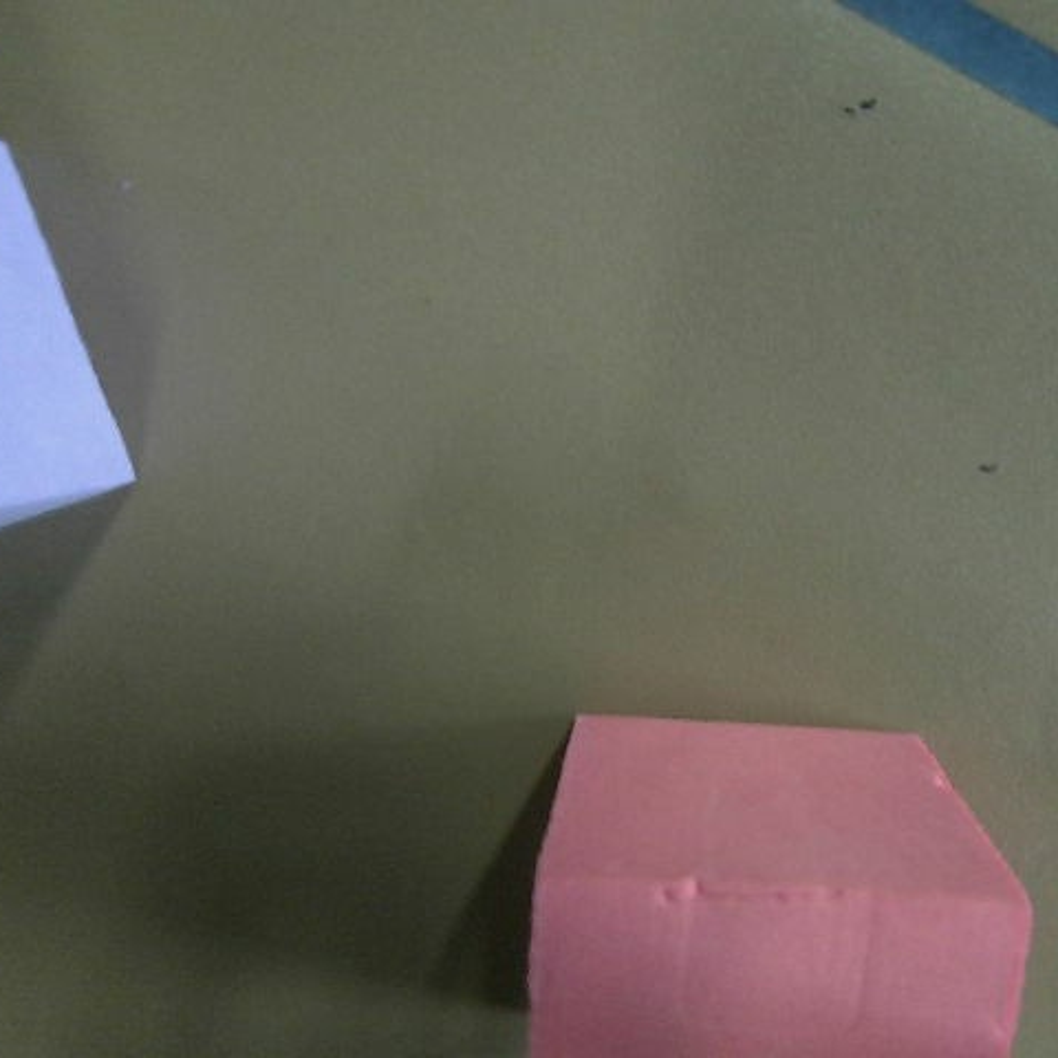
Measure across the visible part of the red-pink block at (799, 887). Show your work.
Actual size ~ 6.1 cm
Opposite edges: (536, 887), (1021, 887)
Apparent size = 1021 - 536 = 485 px
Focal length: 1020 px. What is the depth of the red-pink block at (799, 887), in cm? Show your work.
Depth = focal length * actual size / apparent size = 1020 * 6.1 / 485 = 12.8 cm
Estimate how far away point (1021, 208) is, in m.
0.172
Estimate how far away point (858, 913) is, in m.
0.126
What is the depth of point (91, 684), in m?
0.182
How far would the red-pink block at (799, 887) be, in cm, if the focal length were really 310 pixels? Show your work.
Depth = focal length * actual size / apparent size = 310 * 6.1 / 485 = 3.9 cm
